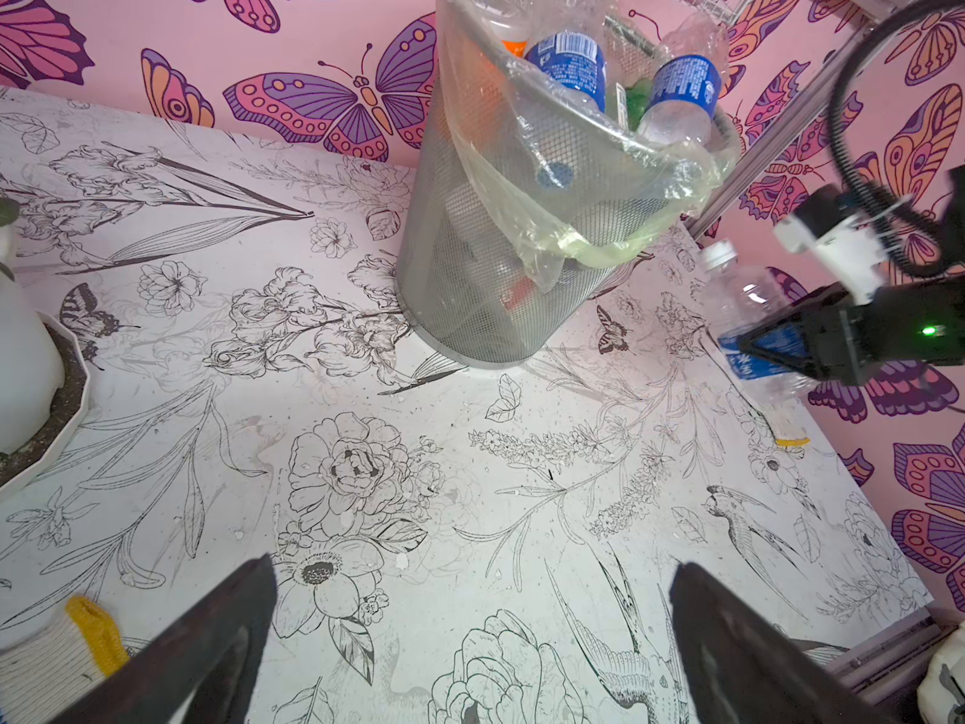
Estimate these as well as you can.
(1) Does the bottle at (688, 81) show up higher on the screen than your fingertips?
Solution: yes
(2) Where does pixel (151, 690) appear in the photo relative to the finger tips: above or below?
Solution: below
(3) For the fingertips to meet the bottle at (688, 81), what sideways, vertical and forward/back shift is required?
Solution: 17.1 cm right, 12.4 cm up and 31.7 cm forward
